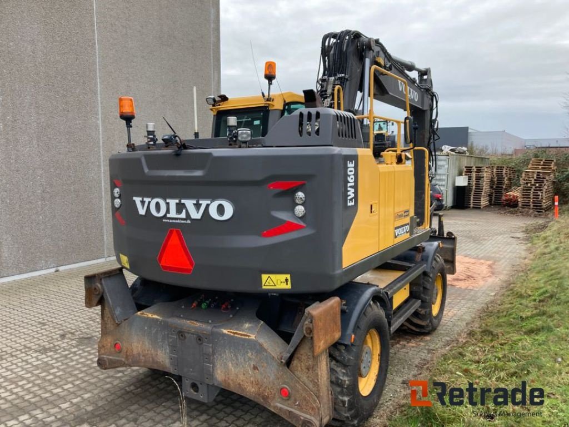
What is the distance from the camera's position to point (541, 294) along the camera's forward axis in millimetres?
6652

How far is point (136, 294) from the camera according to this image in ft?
14.3

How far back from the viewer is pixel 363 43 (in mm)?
4762

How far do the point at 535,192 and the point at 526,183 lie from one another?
21.0 inches

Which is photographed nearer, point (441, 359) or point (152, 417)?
point (152, 417)

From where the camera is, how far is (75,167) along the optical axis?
8.80m

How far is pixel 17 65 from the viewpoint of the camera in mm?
7820

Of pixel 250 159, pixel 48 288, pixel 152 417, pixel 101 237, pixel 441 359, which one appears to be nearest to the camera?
pixel 250 159

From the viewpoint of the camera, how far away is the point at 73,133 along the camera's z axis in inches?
344

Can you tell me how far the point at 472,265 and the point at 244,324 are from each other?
24.8ft

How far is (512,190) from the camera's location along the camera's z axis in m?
21.2

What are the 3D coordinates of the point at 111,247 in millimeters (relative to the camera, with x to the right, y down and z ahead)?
(-3675, 726, 9594)

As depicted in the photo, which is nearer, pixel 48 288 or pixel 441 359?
pixel 441 359

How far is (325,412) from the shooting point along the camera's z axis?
307cm

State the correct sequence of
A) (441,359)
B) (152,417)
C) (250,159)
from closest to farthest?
(250,159) → (152,417) → (441,359)

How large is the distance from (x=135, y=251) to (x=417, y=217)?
344cm

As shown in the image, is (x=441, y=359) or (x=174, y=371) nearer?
(x=174, y=371)

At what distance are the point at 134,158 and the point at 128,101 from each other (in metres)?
0.71

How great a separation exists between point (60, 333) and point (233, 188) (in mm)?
3971

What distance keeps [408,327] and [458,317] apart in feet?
3.85

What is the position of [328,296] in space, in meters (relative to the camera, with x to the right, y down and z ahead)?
(0.35, 0.65, 3.57)

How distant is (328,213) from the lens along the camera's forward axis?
302 centimetres

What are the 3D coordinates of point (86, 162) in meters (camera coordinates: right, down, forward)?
(-3.94, -1.02, 8.98)
